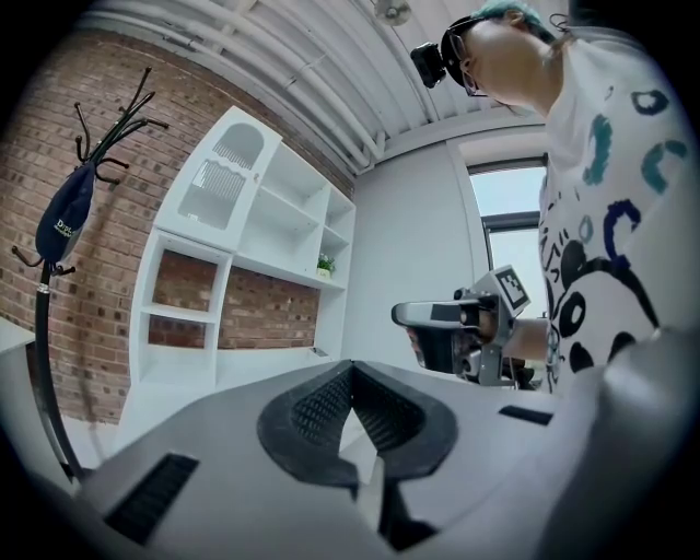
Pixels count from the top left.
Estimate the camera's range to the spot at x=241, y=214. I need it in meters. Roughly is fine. It's roughly 0.54 meters from the lens.
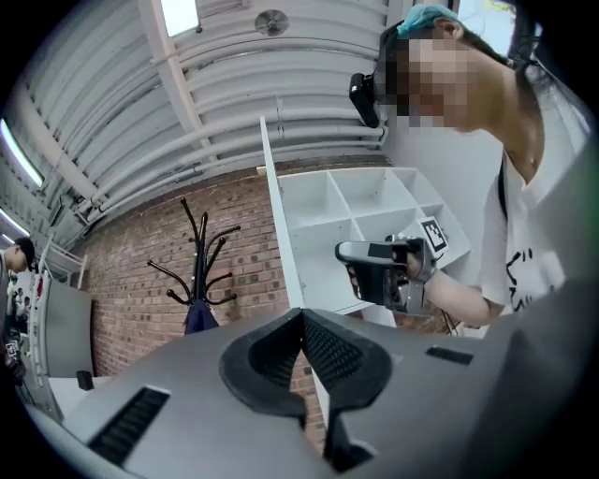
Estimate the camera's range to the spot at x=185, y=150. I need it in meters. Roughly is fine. It's roughly 1.01 meters from the lens.
